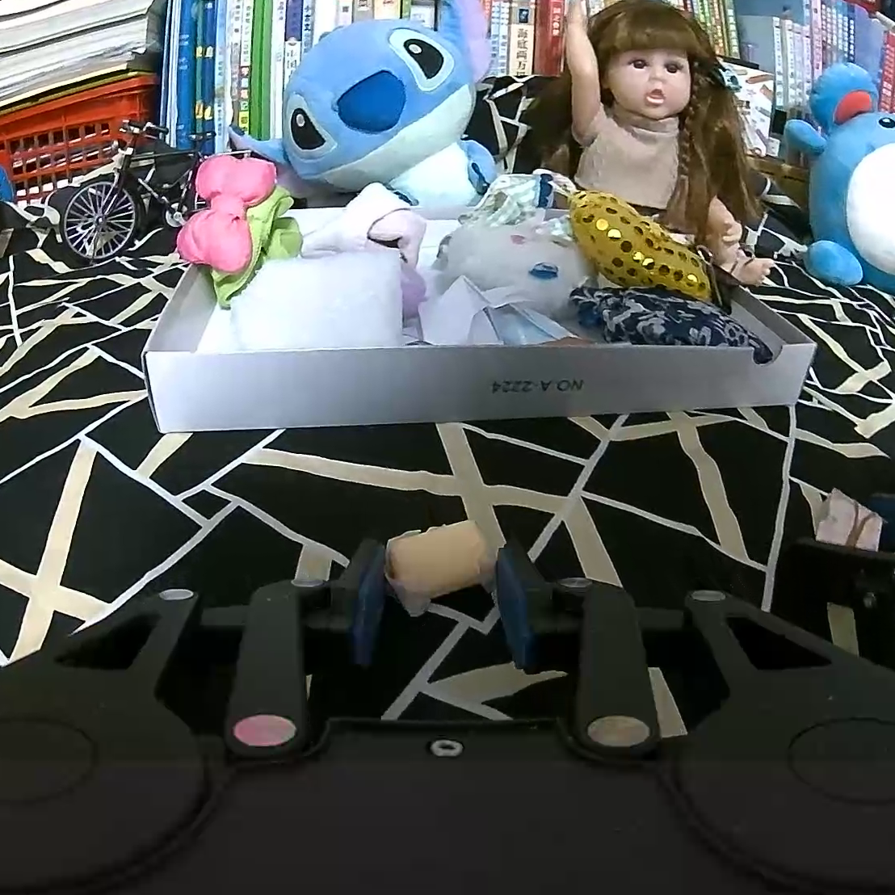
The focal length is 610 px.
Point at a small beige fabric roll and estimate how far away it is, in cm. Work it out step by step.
Position in the image: (440, 556)
Edge pixels: (424, 532), (452, 592)
Size in pixels = sqrt((452 - 424)**2 + (592 - 532)**2) = 66 px
True size ~ 1.8 cm
Distance from the camera = focal length * true size / size in pixels = 610 * 1.8 / 66 = 16.6 cm
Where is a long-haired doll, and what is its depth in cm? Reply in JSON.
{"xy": [652, 136], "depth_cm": 43.5}
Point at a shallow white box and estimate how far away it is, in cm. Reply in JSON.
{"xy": [472, 390], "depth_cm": 23.6}
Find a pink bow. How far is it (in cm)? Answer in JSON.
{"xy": [228, 212], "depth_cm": 28.4}
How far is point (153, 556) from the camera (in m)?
0.171
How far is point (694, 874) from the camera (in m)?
0.036
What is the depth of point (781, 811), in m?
0.040
